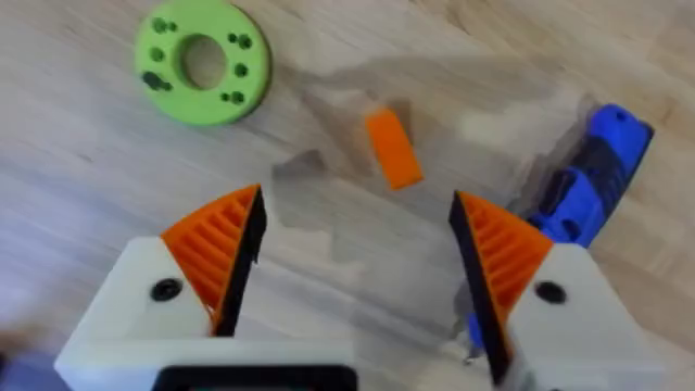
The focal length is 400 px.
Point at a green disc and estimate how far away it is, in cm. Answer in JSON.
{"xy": [185, 20], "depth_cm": 28.3}
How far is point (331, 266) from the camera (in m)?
0.34
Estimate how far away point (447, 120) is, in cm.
31.4
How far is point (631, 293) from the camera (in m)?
0.34
